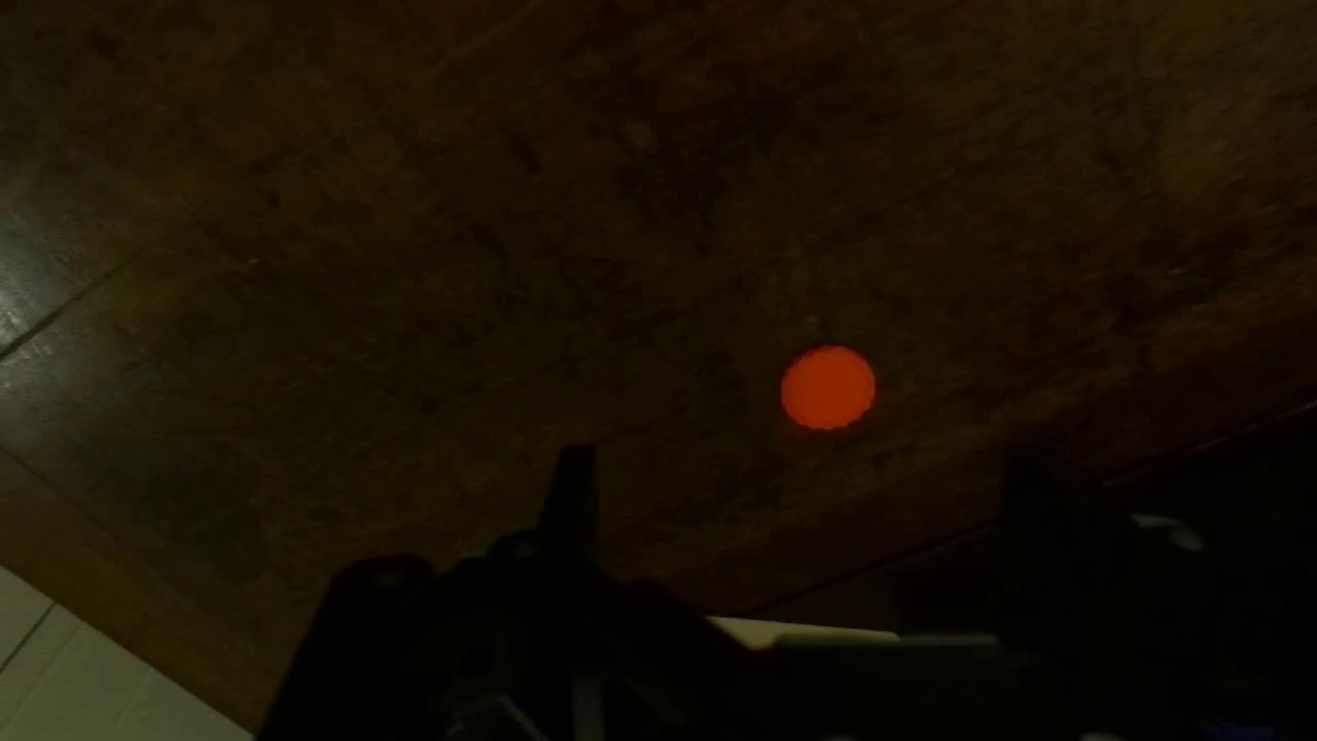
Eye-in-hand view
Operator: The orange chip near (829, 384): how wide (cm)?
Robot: 3.2 cm
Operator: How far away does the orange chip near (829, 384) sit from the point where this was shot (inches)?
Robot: 10.1 in
